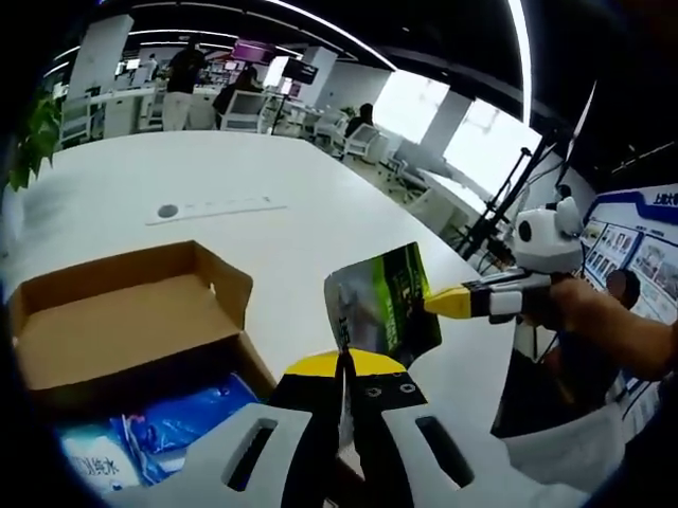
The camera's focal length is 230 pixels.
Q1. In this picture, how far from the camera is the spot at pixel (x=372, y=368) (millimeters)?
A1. Depth: 83 mm.

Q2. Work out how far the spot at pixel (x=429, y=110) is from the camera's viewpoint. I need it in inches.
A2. About 164.1 in from the camera.

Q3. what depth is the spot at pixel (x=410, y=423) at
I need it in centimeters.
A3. 4.8 cm or so.

